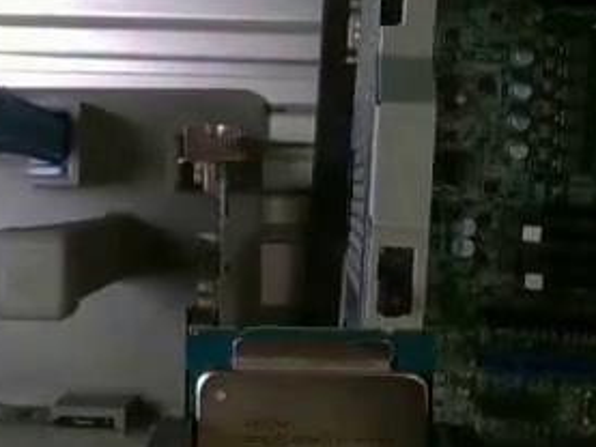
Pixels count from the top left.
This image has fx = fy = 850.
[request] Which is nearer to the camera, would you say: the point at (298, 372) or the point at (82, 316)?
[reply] point at (298, 372)
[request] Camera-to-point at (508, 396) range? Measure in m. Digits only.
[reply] 0.394
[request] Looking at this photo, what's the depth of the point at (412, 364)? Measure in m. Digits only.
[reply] 0.152
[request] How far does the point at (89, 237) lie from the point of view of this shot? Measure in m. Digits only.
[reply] 0.306
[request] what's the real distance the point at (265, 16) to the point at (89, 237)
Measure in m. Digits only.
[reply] 0.158
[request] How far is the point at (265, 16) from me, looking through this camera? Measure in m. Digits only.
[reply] 0.407
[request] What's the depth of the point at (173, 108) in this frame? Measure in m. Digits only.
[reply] 0.403
